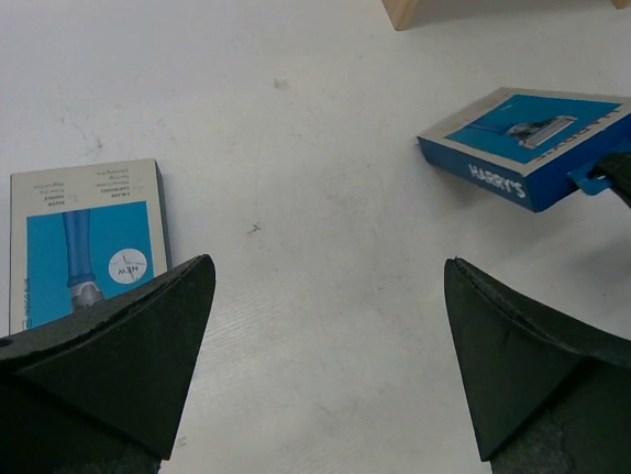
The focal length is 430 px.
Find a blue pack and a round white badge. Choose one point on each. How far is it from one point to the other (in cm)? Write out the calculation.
Blue pack: pixel (529, 144), depth ≈ 33.3 cm
Round white badge: pixel (125, 265), depth ≈ 34.2 cm
Offset in the image plane ≈ 33.1 cm
Depth offset = 34.2 - 33.3 = 0.9 cm
Distance = √(offset in the image plane² + depth offset²) = √(33.1² + 0.9²) = 33.1 cm
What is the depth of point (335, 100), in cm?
48.6
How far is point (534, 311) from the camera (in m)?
0.094
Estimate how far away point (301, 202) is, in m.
0.432
